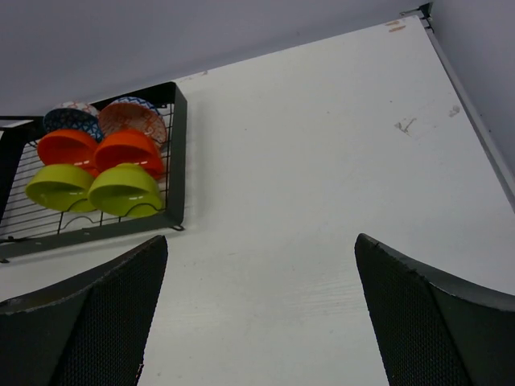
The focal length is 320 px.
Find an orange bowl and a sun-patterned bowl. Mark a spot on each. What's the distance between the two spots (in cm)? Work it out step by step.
Orange bowl: at (127, 146), depth ≈ 49.8 cm
Sun-patterned bowl: at (129, 112), depth ≈ 54.5 cm
Gap in the image plane ≈ 7.0 cm
Depth gap = 54.5 − 49.8 = 4.7 cm
Distance = √(gap in the image plane² + depth gap²) = √(7.0² + 4.7²) = 8.4 cm
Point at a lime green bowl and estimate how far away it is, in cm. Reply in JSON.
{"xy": [59, 186], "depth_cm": 54.4}
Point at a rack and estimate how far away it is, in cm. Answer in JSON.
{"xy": [33, 228], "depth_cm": 59.5}
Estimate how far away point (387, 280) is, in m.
0.113
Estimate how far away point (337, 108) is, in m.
0.559
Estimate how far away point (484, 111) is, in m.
0.502
